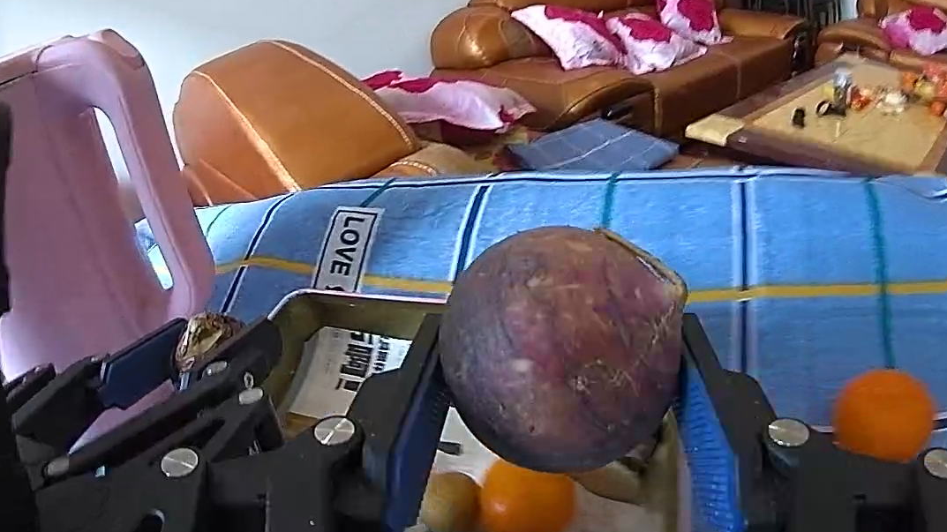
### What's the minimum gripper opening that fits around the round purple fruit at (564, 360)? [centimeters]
4.7 centimeters

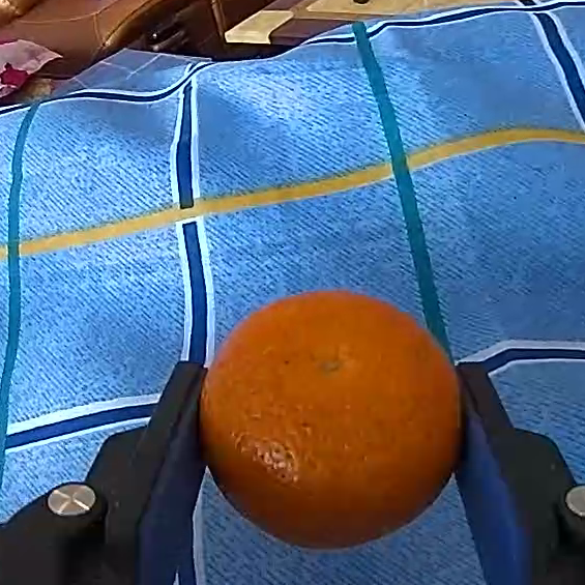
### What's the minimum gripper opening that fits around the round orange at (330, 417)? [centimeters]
4.4 centimeters

